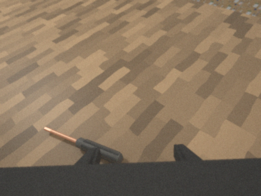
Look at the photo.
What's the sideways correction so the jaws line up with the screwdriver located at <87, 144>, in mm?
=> From here, 53 millimeters left.
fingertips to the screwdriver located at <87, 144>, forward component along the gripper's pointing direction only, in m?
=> Still 0.064 meters.
